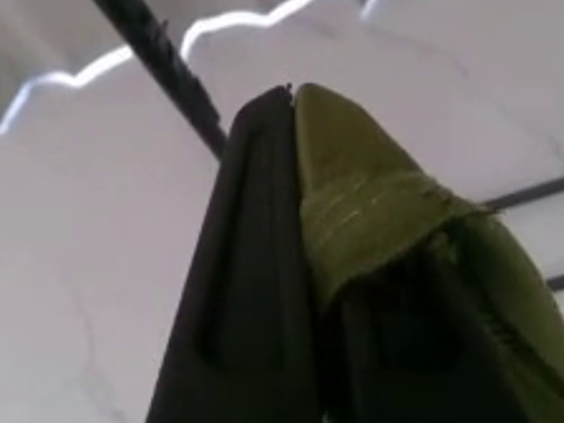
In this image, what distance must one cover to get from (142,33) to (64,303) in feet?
2.514

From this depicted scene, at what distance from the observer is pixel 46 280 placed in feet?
4.688

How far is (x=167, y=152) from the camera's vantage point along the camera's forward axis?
1.485 m

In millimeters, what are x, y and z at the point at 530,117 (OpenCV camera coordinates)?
(380, -146, 1261)

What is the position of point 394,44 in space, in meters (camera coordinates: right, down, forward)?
(0.198, -0.296, 1.426)

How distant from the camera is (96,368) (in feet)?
4.268

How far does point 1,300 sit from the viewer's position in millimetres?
1442

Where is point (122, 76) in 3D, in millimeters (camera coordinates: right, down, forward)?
(-326, -276, 1629)

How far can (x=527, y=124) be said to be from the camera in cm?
125.5

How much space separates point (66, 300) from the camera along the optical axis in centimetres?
139.1

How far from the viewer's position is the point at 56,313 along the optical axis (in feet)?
4.551

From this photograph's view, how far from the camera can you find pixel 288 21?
1.543m

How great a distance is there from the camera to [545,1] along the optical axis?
136.0cm

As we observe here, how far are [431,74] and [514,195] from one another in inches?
11.02
